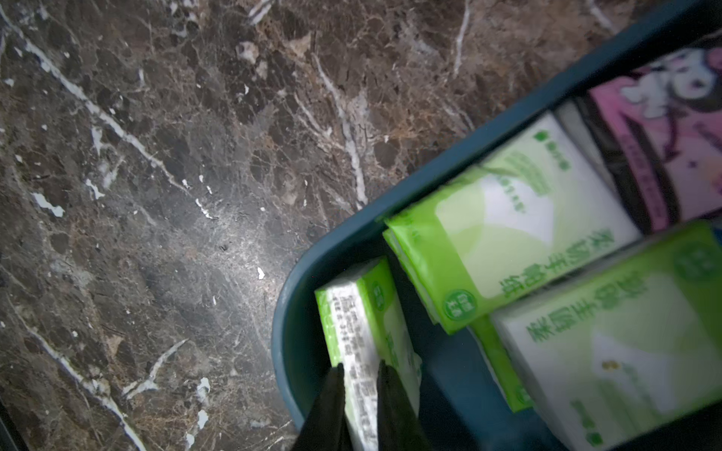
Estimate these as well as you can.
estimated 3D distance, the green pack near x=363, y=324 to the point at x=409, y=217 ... 45 mm
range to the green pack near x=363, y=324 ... 105 mm
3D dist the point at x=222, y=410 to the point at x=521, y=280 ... 211 mm
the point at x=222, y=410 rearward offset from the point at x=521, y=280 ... 91 mm
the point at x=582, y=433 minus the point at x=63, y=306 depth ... -109 mm
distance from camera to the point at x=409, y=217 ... 100 mm
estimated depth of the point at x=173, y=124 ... 178 mm
